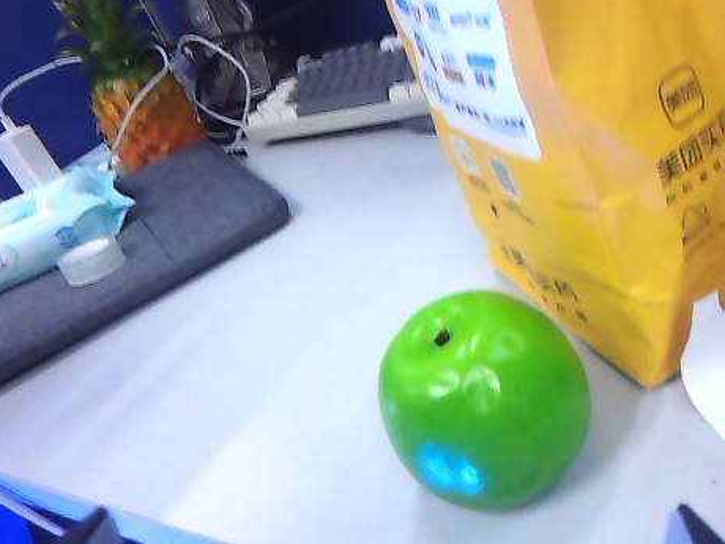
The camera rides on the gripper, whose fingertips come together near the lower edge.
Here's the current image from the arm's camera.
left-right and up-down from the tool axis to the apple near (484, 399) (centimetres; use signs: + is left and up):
-1.5, -9.9
